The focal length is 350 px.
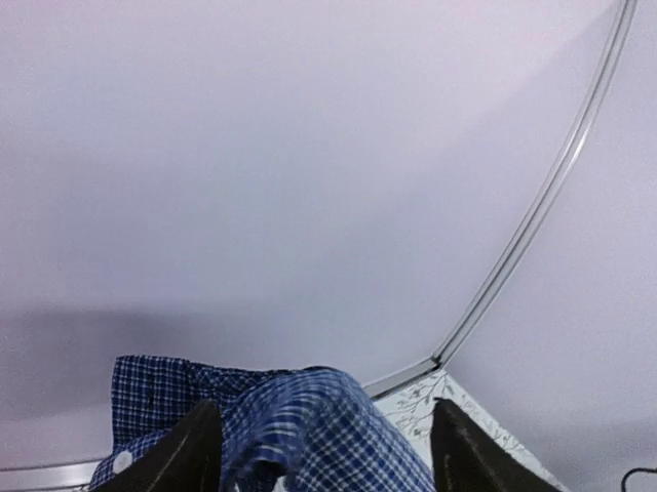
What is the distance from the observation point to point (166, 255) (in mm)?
188

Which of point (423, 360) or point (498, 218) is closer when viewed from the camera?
point (498, 218)

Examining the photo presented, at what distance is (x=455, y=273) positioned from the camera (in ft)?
1.565

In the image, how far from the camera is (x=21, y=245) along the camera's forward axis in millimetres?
128

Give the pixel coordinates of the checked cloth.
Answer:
(309, 431)

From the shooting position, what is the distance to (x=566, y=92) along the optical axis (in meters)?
0.412

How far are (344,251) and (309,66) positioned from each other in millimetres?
153

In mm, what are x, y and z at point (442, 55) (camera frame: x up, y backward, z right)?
(141, -230, 89)

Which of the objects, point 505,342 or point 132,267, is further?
point 505,342

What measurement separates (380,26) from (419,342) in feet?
1.608

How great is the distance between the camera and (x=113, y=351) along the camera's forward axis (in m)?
0.196

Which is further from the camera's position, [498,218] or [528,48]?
[498,218]

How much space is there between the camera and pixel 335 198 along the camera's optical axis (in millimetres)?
246

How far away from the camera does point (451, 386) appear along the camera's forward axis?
0.596m

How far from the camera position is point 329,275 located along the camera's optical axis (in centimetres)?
29.1

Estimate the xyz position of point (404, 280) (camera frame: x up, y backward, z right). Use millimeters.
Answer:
(-44, -384, 89)

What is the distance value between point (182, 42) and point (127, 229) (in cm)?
9.8

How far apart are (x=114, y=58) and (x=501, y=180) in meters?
0.434
